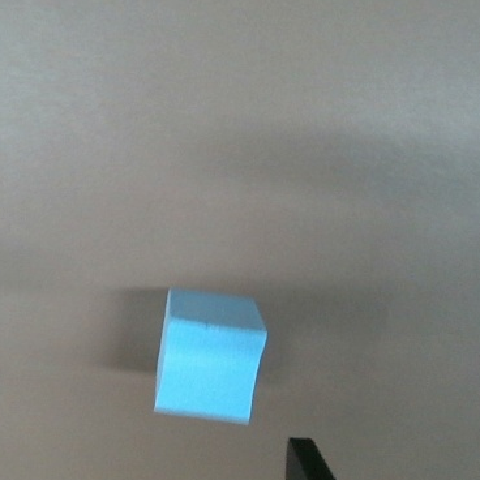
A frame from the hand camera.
### Jaw opening for the blue cube seen at (206, 354) in inches? Number only.
2.4

